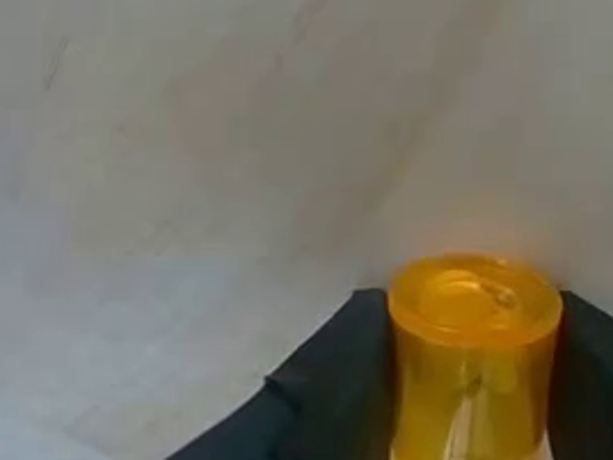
The camera sees the orange bottle @ (x=470, y=399) at a depth of 91 millimeters.
As the crow flies, the spot at (x=602, y=383) to the orange bottle @ (x=470, y=399) is 19 millimeters.
Comparing the spot at (x=602, y=383) with the spot at (x=35, y=218), the object at greater depth is the spot at (x=35, y=218).
The Euclidean distance from the spot at (x=174, y=37) to the spot at (x=268, y=234) measures 32 millimeters.
The segment joining the spot at (x=49, y=358) and the spot at (x=506, y=358) has a length of 82 millimeters.
